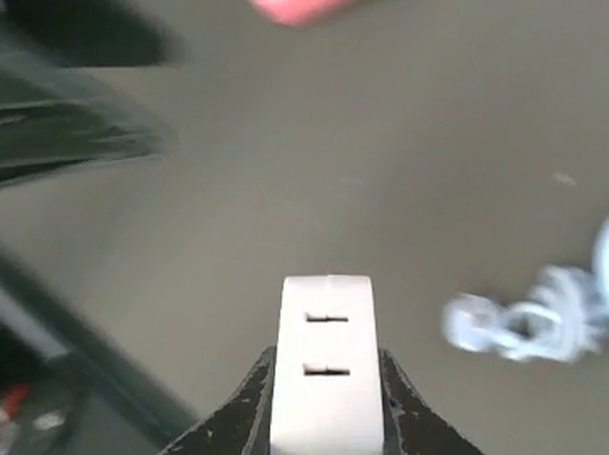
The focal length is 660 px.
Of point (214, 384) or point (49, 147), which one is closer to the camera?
point (49, 147)

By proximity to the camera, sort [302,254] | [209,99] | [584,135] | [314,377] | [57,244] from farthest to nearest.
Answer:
1. [57,244]
2. [209,99]
3. [302,254]
4. [584,135]
5. [314,377]

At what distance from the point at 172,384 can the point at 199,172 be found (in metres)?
0.18

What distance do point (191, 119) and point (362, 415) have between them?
1.667ft

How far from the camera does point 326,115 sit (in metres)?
0.53

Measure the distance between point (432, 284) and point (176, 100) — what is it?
0.28m

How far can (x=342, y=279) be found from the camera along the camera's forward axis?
12.8cm

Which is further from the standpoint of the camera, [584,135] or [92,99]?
[584,135]

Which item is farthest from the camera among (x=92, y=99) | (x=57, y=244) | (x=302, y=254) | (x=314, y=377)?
(x=57, y=244)

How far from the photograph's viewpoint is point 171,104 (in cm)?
59.2

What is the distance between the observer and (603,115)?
0.44 meters

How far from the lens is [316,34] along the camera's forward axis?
1.781ft

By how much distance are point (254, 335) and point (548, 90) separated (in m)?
0.29

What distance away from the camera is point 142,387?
55.6cm

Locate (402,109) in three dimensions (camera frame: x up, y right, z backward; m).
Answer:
(0.090, 0.075, -0.500)

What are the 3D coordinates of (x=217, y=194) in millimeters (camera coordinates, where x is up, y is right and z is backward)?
(27, -72, -555)

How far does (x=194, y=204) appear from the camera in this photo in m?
0.56

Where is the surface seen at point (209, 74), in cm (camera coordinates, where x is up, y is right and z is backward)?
(13.2, -8.1, -58.0)

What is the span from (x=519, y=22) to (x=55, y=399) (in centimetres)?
49.1

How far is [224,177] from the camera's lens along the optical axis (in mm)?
556

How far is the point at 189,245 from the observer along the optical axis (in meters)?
0.56

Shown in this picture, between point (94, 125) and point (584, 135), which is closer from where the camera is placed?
point (94, 125)

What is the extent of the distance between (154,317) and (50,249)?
0.14 m
